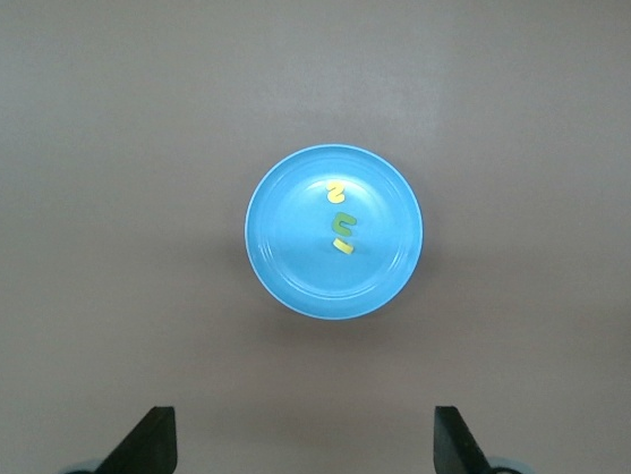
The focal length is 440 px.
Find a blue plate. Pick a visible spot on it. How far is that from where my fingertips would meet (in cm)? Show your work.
Where the fingertips would meet: at (306, 416), depth: about 16.4 cm
Blue plate: at (291, 272), depth: about 51.1 cm
Forward = object depth - fingertip depth = 51.1 - 16.4 = 34.7 cm
Right of the fingertips: about -3.9 cm
Down from the fingertips: about -3.6 cm
Straight-line distance = sqrt(forward^2 + right^2 + down^2) = sqrt(34.7^2 + (-3.9)^2 + (-3.6)^2) = 35.1 cm
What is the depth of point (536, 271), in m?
0.517
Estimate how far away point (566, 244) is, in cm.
51.0
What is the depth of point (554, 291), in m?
0.521
